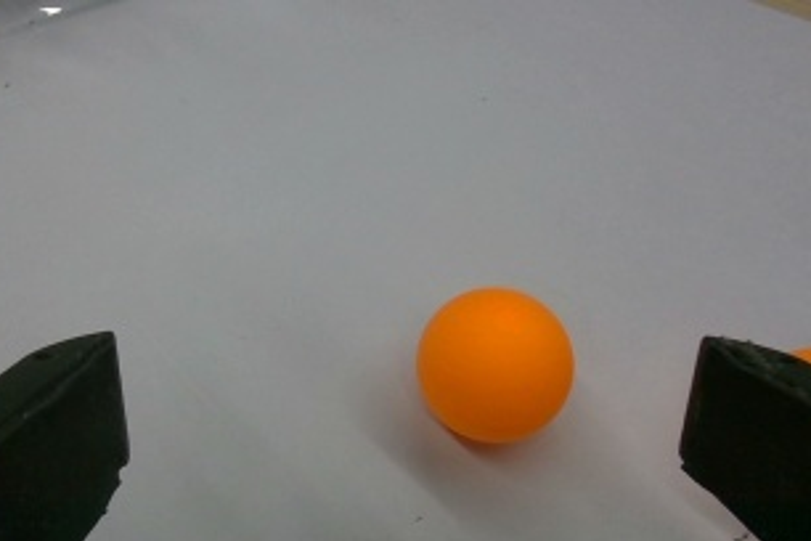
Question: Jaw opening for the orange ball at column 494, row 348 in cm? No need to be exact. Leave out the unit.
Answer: 4

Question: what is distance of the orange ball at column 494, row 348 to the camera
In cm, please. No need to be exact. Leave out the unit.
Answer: 14

